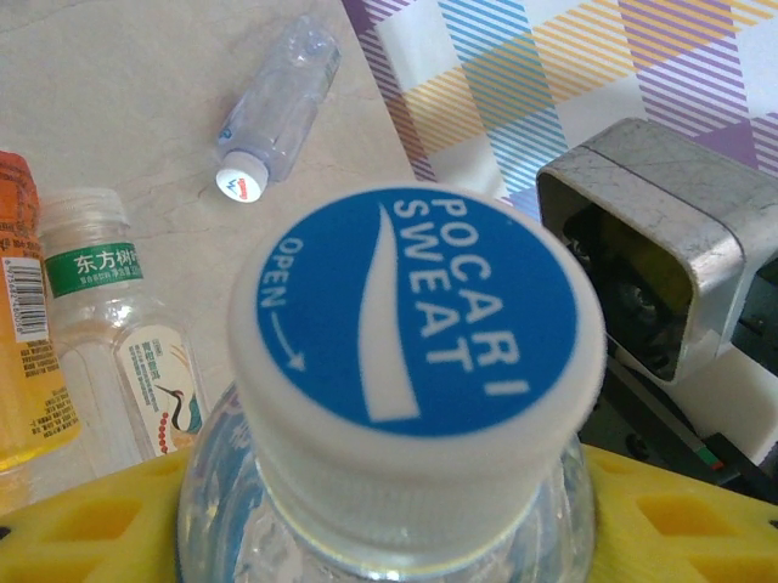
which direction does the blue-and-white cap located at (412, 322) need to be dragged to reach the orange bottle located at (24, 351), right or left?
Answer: Left.
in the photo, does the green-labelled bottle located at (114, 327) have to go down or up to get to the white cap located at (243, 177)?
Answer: Up.
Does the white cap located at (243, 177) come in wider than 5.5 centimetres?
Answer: Nope.
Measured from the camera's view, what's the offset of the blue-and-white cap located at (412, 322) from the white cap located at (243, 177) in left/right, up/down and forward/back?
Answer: Right: 9.6 centimetres; down: 8.1 centimetres; back: 26.5 centimetres.
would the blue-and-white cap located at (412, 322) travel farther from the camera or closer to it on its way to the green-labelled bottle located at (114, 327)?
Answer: Farther.
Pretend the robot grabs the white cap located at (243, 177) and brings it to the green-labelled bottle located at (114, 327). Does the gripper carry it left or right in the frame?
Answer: Left.
